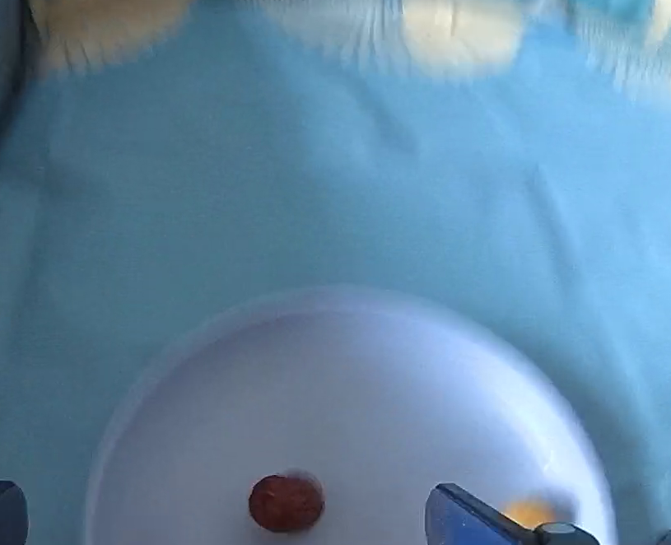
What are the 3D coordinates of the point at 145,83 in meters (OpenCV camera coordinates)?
(-0.126, -0.133, 0.394)

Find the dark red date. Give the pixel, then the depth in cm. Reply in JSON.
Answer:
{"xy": [285, 501], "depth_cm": 20.1}

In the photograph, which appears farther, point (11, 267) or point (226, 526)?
point (11, 267)

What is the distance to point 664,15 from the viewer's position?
21.27 inches

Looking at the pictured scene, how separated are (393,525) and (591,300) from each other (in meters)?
0.184

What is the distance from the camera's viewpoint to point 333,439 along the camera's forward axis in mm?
234

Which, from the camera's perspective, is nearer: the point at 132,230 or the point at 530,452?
the point at 530,452

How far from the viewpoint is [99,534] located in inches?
6.80

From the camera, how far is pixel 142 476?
19.7 cm

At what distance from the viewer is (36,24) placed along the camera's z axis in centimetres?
41.6

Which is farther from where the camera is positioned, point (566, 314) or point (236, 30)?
point (236, 30)

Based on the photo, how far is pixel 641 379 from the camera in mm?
296

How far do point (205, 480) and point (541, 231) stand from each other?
247mm

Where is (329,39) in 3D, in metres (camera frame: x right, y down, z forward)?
(0.000, -0.182, 0.457)

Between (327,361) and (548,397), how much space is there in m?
0.095

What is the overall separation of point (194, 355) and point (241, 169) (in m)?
0.147

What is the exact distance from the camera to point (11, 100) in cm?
37.4

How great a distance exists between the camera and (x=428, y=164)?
0.375 metres
